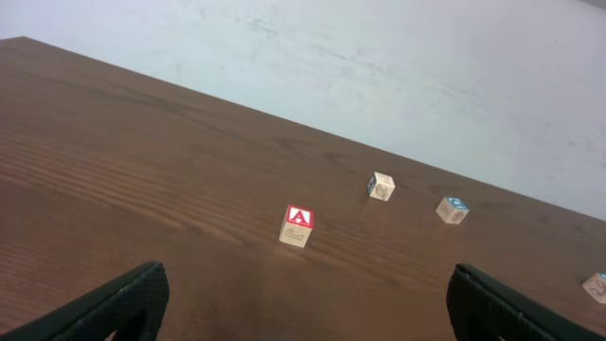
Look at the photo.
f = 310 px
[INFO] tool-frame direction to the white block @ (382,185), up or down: down
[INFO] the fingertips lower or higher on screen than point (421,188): lower
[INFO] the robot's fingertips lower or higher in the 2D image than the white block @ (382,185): lower
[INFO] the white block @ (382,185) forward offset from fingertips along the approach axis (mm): 331
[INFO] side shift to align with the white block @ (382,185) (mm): 113 to the right
